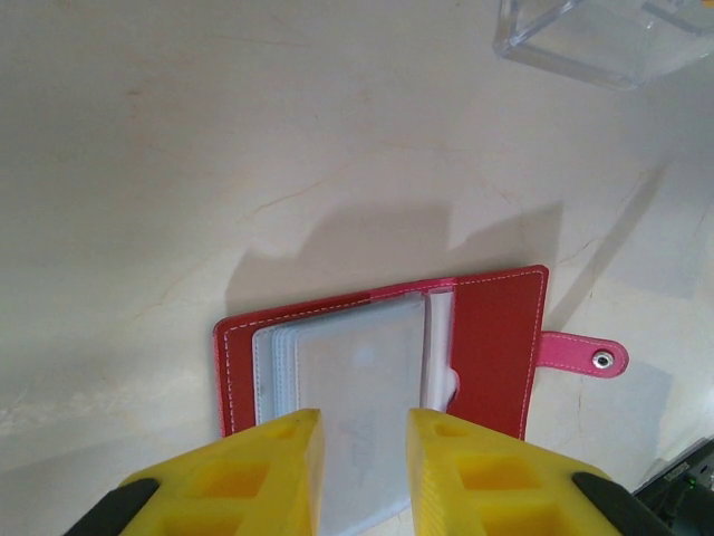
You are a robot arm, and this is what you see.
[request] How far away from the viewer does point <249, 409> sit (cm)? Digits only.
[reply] 14.6
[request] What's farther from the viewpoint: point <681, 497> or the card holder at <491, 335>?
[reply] point <681, 497>
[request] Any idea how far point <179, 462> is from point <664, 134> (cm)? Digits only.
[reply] 30.6
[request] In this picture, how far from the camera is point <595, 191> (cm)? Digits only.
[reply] 23.4
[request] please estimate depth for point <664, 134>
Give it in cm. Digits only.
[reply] 26.0
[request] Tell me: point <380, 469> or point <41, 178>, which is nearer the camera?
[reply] point <41, 178>
